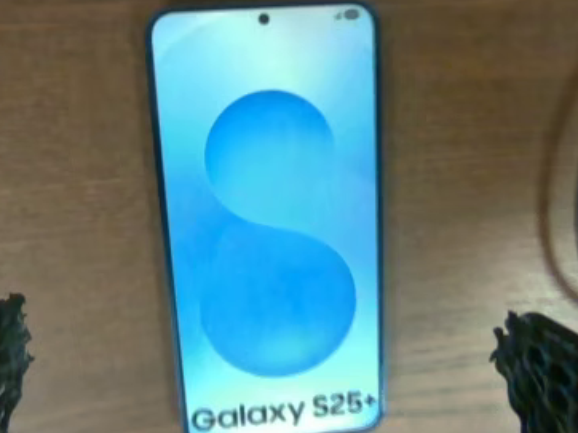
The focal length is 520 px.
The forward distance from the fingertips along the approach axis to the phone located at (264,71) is 0.09 m.
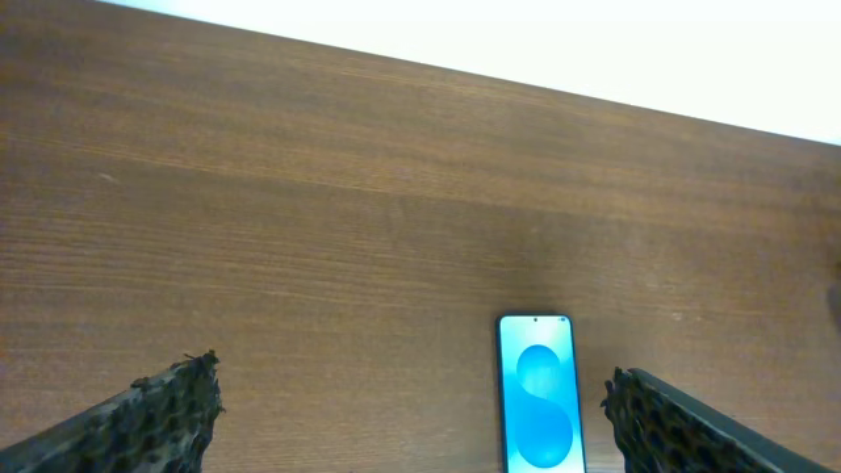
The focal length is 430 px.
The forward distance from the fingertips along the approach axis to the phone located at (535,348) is 0.23 m.
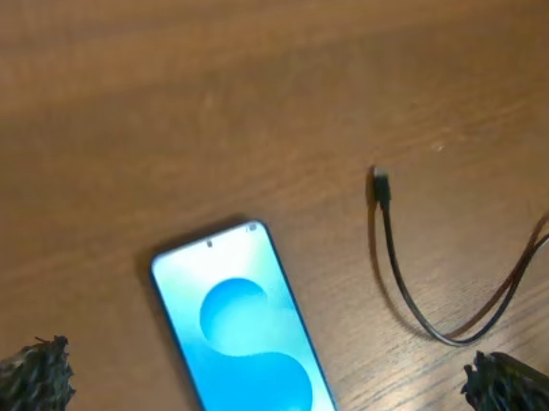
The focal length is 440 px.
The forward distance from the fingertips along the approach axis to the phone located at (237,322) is 0.13 m.
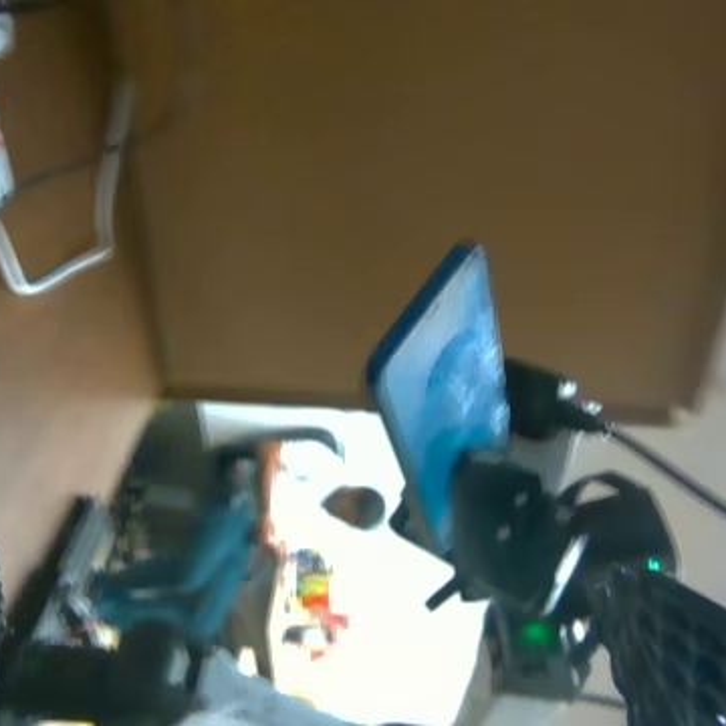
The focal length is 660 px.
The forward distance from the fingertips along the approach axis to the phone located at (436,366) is 0.16 m.
